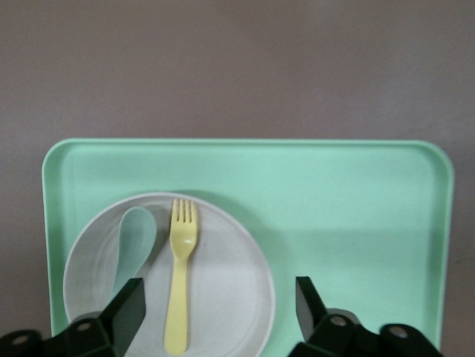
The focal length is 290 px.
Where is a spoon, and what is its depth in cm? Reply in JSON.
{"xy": [137, 232], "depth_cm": 27.7}
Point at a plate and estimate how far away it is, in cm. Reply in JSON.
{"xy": [231, 301], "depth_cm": 28.7}
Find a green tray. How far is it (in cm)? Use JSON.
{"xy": [350, 215], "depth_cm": 27.0}
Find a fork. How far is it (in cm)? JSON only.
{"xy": [183, 224], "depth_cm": 26.9}
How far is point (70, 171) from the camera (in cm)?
28.8
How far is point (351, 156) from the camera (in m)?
0.265
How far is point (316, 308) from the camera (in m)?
0.118
